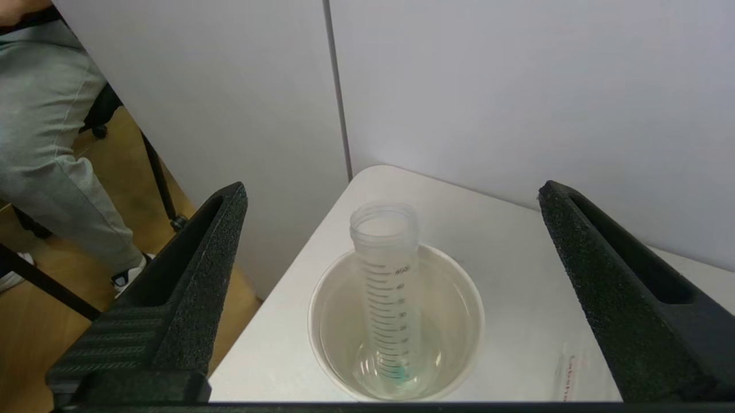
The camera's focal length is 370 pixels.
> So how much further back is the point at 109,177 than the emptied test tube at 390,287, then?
1399 mm
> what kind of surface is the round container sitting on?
It's on a plain white tabletop.
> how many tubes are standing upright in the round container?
There is one tube standing in it.
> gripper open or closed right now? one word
Open
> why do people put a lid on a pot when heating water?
The lid keeps heat in, so the water boils faster.
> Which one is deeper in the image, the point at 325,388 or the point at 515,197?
the point at 515,197
